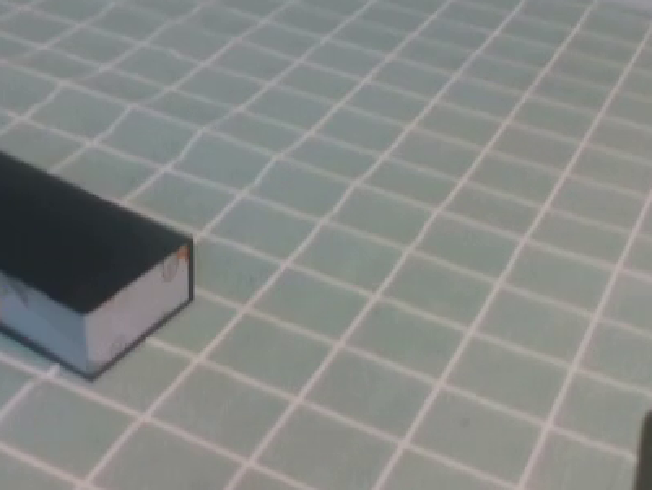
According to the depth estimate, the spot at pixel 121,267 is 44.7 cm from the camera.
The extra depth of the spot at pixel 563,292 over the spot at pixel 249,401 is 8.5 cm.
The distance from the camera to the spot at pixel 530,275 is 54.0 cm.
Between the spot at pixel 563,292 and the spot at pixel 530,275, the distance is 2.0 cm.
